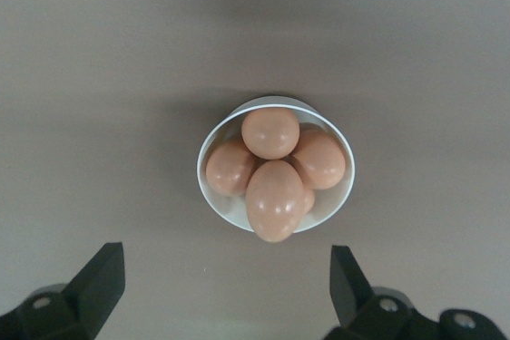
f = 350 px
<question>How far past the fingertips, in the pointing direction, is the topmost egg in centimetres?</question>
<answer>7.7 centimetres</answer>
<question>Lateral offset direction of the topmost egg relative to the TCP: left or right?</question>
<answer>Right</answer>
